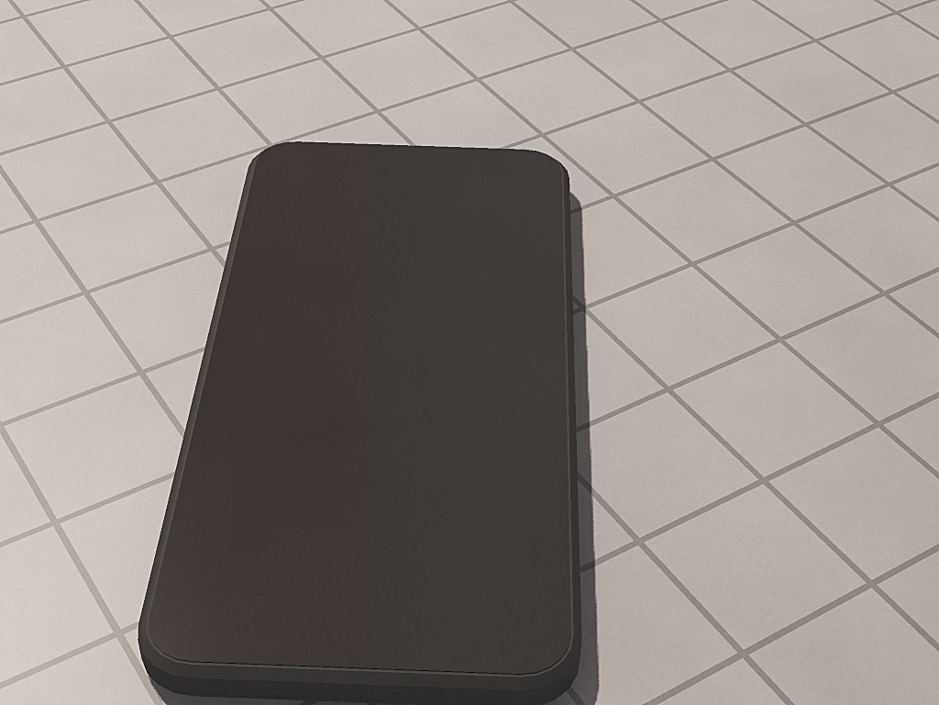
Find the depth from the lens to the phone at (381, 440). 29.2 cm
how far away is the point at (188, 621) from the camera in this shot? 25.9 cm
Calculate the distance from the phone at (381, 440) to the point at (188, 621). 5.3 cm
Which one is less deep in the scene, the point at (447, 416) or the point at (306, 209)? the point at (447, 416)
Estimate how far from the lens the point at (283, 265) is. 33.1 cm
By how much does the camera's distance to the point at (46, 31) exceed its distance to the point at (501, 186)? 6.3 cm
